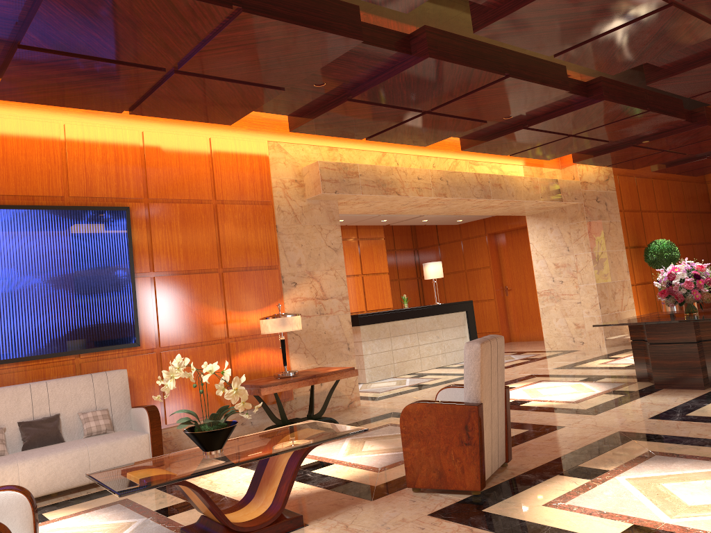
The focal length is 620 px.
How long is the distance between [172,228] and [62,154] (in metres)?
1.32

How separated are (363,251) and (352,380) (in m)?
5.77

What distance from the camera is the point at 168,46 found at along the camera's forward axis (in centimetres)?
443

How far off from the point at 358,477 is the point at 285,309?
319 cm

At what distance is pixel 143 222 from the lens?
6.56 m

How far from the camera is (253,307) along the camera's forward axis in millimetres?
7235

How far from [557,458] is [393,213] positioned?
6056mm

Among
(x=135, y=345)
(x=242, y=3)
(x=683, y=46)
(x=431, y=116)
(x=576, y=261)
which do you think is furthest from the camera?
(x=576, y=261)

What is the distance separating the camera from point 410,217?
1240cm

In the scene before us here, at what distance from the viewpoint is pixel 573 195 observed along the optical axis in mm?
11475

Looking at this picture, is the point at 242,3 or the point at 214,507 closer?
the point at 214,507

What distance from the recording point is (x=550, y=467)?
433cm

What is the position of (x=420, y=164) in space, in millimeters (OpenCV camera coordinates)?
(1002, -1190, 9498)

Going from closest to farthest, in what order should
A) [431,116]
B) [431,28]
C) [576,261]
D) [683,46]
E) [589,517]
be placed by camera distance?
[589,517], [431,28], [683,46], [431,116], [576,261]

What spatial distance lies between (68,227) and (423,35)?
151 inches

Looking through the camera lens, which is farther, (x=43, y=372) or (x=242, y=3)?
(x=43, y=372)

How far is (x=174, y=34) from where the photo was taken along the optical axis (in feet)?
14.0

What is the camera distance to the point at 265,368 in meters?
7.21

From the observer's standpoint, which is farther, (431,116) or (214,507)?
(431,116)

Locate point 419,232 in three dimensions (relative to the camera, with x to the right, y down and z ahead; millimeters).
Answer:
(1741, -248, 16862)

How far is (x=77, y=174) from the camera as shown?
6.21 metres

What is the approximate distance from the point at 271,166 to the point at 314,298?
1.75 metres

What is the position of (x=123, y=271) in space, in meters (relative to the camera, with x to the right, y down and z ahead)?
(-2.37, 0.31, 6.30)
